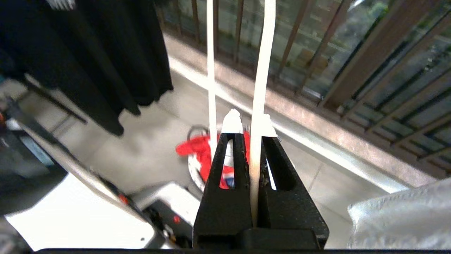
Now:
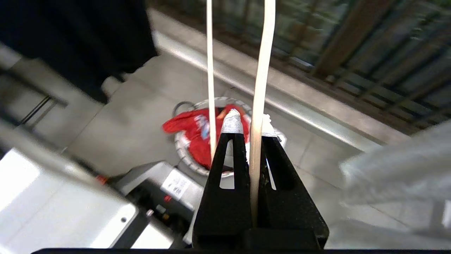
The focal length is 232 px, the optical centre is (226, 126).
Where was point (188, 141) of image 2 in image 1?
[199, 164]
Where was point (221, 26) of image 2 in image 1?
[237, 55]
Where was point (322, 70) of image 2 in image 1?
[332, 100]
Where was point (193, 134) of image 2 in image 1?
[205, 157]
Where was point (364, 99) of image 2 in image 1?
[373, 132]
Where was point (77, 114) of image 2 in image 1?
[95, 131]
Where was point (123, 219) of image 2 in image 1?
[142, 238]
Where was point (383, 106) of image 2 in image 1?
[393, 139]
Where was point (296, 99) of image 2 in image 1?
[306, 128]
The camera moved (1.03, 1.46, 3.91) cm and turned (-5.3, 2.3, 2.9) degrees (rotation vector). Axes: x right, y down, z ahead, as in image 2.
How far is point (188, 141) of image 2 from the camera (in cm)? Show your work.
Match in image 1: (199, 164)
Lens distortion: small
With the camera's turn undone = (199, 164) rotated by (5.3, -2.3, -2.9) degrees = (191, 144)
Parallax in x = 191 - 188 = 3 px, too small to triangulate
Estimated depth ≈ 101.6 cm
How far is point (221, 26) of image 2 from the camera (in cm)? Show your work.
Match in image 1: (237, 55)
Lens distortion: small
With the camera's turn undone = (237, 55) rotated by (5.3, -2.3, -2.9) degrees = (224, 31)
Parallax in y = 31 - 26 = 5 px, too small to triangulate
Estimated depth ≈ 116.9 cm
